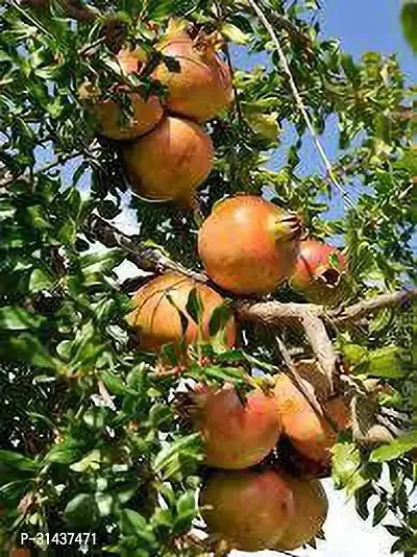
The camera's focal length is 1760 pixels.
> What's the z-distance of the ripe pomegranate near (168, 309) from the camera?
5.2 feet.
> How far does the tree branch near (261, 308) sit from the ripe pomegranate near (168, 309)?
0.3 feet.
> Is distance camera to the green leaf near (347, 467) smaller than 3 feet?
No.
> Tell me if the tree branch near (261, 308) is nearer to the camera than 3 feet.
No.
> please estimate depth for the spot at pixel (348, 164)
6.4 feet.
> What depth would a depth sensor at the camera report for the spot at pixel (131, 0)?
5.1 feet.
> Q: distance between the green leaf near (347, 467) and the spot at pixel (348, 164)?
2.0 feet.
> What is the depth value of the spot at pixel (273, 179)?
6.2 feet.
